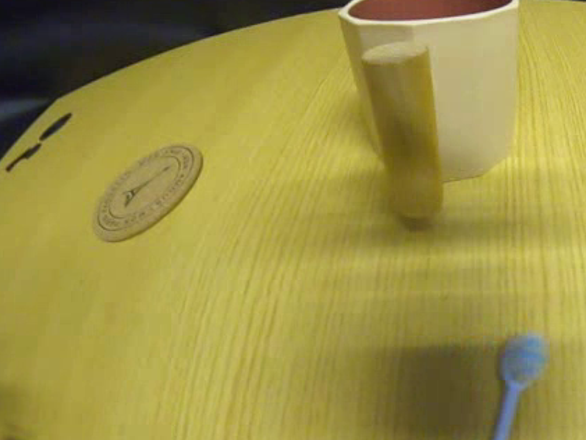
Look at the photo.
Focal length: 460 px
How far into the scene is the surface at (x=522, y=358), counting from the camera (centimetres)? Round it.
14 cm
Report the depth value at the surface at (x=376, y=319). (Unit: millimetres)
176 mm
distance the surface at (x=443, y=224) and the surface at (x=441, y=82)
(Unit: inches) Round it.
3 in
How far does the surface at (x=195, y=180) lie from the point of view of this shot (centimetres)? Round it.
29 cm
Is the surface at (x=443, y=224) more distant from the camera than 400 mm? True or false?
false
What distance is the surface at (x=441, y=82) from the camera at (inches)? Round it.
7 in
